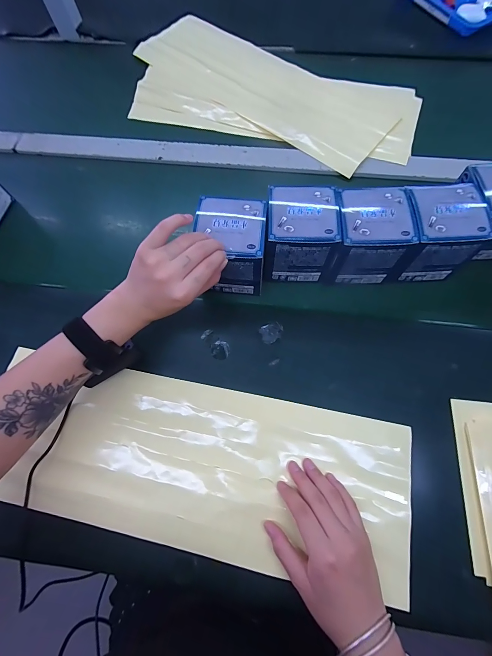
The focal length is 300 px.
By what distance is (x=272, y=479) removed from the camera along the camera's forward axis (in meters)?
0.32

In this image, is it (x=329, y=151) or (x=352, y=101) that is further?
(x=352, y=101)

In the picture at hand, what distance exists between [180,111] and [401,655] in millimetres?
759

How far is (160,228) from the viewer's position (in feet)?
0.89

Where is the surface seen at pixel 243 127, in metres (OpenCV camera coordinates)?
(-0.005, -0.344, 0.508)

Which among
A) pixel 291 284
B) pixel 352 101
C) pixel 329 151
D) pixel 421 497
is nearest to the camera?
pixel 421 497

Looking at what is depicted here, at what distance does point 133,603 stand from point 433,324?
22.16 inches

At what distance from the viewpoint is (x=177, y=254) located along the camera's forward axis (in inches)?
10.91

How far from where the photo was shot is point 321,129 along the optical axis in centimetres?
50.5

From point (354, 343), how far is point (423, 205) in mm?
174

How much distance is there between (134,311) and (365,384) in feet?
0.90

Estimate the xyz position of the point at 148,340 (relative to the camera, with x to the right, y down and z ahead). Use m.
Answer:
(-0.120, 0.015, 0.366)

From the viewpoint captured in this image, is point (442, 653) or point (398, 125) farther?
point (442, 653)

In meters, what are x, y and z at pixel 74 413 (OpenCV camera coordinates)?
(-0.201, 0.100, 0.347)

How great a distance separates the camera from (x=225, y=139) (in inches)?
19.76

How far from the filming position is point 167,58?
1.830 ft

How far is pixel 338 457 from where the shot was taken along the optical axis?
325 millimetres

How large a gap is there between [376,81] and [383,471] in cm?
66.6

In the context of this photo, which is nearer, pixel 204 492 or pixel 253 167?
pixel 204 492

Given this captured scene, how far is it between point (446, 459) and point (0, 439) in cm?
43.3

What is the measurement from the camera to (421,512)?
30.3 cm

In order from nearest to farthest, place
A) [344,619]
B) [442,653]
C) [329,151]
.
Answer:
[344,619] → [329,151] → [442,653]

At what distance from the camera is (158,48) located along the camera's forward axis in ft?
1.85
